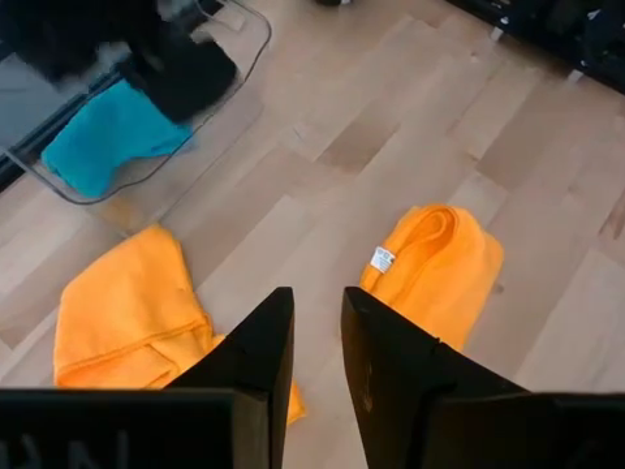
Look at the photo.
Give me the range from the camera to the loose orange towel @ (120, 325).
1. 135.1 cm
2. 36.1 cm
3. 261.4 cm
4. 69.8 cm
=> 2
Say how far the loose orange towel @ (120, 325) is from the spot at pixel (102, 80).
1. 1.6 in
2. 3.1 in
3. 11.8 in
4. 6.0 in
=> 3
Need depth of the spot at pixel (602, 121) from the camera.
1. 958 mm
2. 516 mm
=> 2
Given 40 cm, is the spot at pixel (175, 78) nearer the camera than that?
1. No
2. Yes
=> 2
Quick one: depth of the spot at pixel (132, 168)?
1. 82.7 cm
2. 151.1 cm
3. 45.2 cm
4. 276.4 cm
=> 3
